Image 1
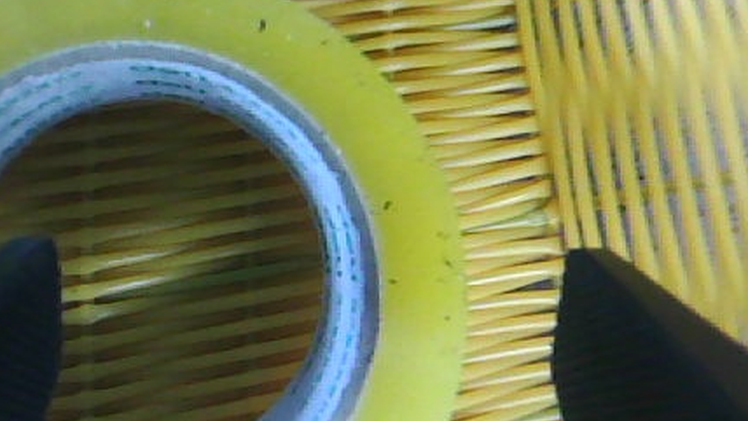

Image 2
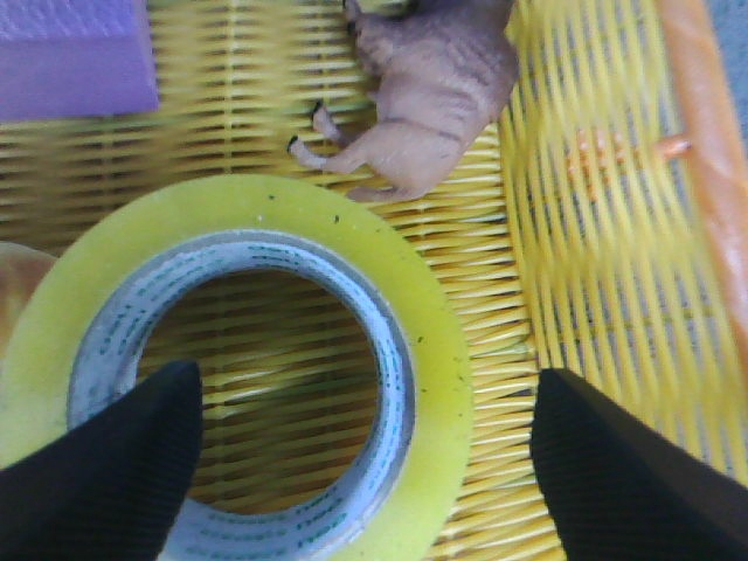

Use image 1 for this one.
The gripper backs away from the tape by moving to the right.
